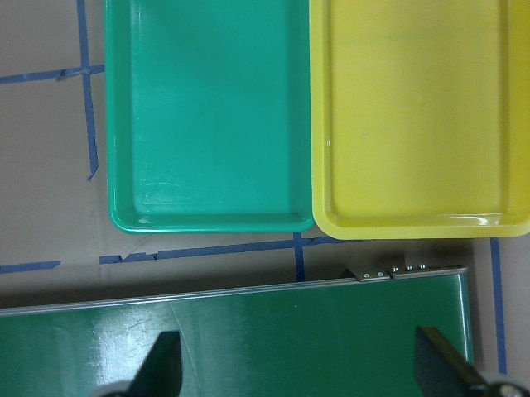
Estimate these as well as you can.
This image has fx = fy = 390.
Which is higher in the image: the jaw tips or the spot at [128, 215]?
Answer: In the image, the spot at [128, 215] appears higher than the jaw tips.
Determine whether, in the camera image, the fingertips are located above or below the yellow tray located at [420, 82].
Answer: The fingertips appear below the yellow tray located at [420, 82] in the camera image.
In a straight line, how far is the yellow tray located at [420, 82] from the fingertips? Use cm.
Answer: The separation between the fingertips and the yellow tray located at [420, 82] measures 39.8 cm.
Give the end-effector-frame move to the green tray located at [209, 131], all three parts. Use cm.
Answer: From the current fingertip position, the green tray located at [209, 131] is reached by moving 8.3 cm left, 10.4 cm up and 32.3 cm forward.
